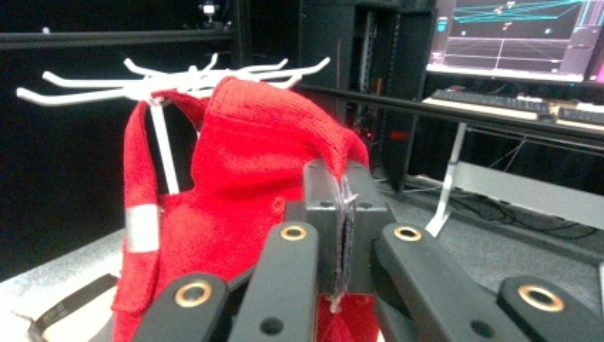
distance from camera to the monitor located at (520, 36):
4.2ft.
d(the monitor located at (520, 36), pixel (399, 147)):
2.5ft.
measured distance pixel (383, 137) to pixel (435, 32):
2.8ft.
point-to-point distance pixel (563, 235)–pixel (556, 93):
2.8ft.
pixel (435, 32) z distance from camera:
4.7ft.
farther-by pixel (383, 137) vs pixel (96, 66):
3.5ft.
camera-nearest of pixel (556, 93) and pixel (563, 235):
Pixel (556, 93).
